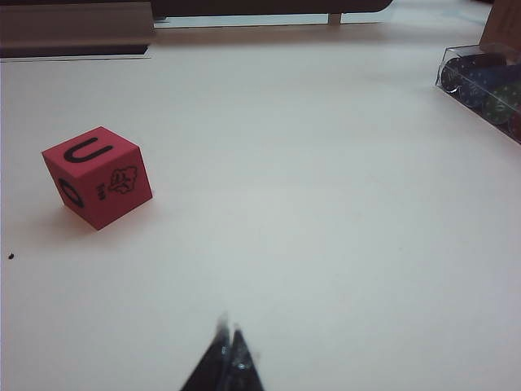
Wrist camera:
the red block near (x=96, y=167) camera range - 0.259 meters
the red block near (x=96, y=167) horizontal side vs hand - Left
